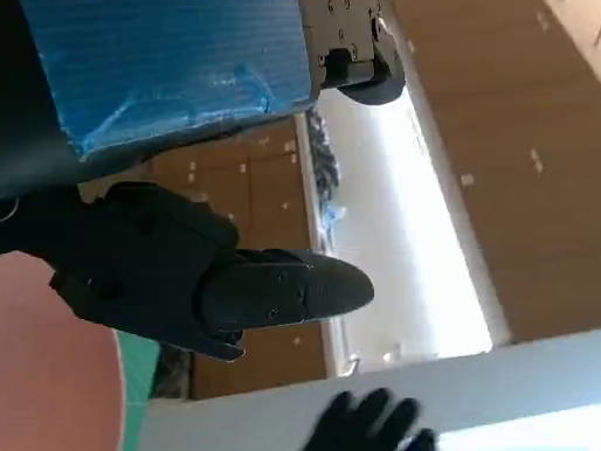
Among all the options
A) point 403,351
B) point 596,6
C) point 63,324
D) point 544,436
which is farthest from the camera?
point 596,6

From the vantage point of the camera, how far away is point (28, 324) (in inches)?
11.88

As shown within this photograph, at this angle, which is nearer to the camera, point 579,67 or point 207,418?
point 207,418

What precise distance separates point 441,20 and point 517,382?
8.872 ft

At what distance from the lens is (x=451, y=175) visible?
7.436 ft

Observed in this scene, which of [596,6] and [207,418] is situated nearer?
[207,418]

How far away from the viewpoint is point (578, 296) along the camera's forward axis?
5.802 feet

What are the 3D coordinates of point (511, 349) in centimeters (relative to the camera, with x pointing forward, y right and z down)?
(96.5, 45.4, 26.8)

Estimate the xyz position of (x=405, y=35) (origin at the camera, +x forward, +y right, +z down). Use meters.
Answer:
(2.948, 0.689, -1.252)

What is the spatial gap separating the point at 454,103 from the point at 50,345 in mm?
2558

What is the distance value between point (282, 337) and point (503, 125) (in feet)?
5.23

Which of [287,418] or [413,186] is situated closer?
[287,418]

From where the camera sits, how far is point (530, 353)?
0.95 metres

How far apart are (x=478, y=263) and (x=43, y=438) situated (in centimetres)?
194.3

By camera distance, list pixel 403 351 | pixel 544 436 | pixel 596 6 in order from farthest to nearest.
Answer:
pixel 596 6 → pixel 403 351 → pixel 544 436

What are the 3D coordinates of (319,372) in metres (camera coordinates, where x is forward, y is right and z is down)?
(1.698, 0.072, 0.539)

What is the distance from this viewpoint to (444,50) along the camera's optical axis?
9.144 ft

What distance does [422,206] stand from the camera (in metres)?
2.42

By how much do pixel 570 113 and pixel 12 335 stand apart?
2643 millimetres

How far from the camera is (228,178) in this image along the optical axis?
2.30m

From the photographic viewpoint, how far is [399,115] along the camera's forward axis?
2816 millimetres

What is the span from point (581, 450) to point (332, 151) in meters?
2.06

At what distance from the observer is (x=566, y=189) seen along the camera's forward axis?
2.06m
